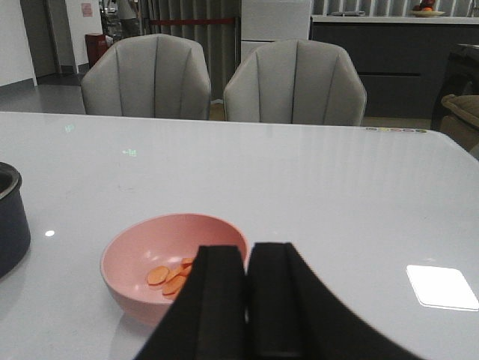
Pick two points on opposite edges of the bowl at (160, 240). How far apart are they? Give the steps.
True size: about 13.2 cm
Edge pixels: (112, 296), (223, 219)
Size in the image = sqrt((223 - 112)^2 + (296 - 219)^2) = 135 px
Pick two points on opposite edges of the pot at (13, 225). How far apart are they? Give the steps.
True size: about 10.6 cm
Edge pixels: (15, 169), (15, 265)
Size in the image = 265 - 169 = 96 px
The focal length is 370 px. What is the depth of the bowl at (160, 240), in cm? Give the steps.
Distance from the camera = focal length * true size / size in the image = 370 * 13.2 / 135 = 36.2 cm
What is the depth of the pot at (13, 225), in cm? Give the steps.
Distance from the camera = focal length * true size / size in the image = 370 * 10.6 / 96 = 40.9 cm
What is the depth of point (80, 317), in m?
0.34
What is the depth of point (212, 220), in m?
0.39
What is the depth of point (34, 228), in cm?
47.4
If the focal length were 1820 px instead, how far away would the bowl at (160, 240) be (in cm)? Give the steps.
Distance from the camera = focal length * true size / size in the image = 1820 * 13.2 / 135 = 178.0 cm
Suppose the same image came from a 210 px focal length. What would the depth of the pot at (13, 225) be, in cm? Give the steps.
Distance from the camera = focal length * true size / size in the image = 210 * 10.6 / 96 = 23.2 cm
